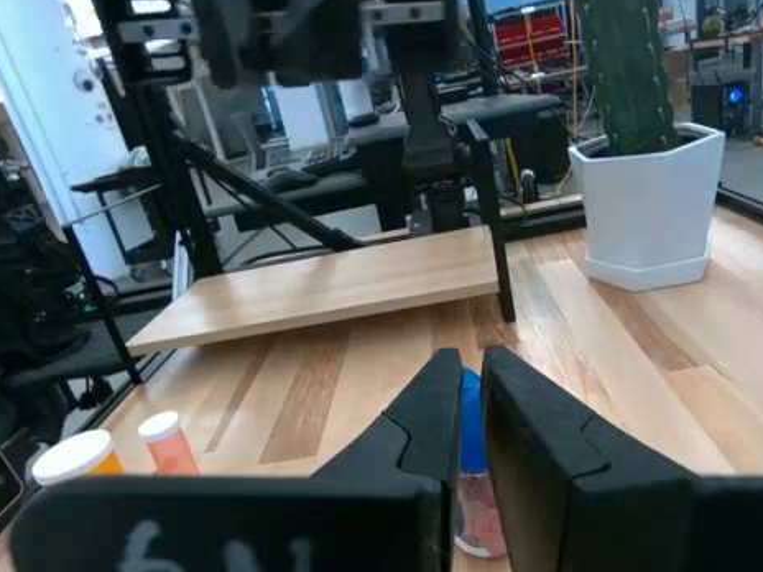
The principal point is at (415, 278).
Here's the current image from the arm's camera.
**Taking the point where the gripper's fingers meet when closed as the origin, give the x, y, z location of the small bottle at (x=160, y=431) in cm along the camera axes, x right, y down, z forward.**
(-19.2, 8.8, 26.2)

